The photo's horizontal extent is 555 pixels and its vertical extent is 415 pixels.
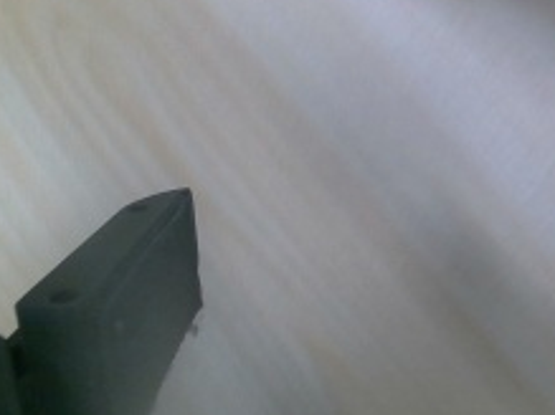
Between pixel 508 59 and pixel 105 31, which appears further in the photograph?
pixel 105 31

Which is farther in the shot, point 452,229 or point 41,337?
point 452,229

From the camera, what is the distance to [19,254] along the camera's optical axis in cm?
17.2

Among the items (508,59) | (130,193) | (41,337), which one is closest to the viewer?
(41,337)

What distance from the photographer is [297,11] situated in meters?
0.15

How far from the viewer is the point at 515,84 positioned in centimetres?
14.5

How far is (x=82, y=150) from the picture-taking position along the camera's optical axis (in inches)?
6.60

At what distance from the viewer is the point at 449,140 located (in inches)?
5.85

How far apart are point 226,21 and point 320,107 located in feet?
0.12

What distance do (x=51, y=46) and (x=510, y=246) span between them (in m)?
0.14

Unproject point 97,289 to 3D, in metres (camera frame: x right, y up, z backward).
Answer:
(-0.022, -0.010, -0.071)

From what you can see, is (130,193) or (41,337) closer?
(41,337)

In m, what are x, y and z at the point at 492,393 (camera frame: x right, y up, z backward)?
(0.060, -0.052, -0.149)

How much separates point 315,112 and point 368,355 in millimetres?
70

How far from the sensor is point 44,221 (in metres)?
0.17

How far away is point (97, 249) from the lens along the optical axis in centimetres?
8.3

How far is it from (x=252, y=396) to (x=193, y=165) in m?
0.07

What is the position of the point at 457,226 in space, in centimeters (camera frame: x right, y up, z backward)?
(5.1, -0.5, -14.9)

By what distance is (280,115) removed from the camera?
0.515ft

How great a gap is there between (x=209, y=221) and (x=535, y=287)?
94mm

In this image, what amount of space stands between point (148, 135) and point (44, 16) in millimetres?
47

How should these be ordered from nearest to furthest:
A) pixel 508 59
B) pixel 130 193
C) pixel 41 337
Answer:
pixel 41 337, pixel 508 59, pixel 130 193

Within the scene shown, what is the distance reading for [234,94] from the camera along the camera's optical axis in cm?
15.9
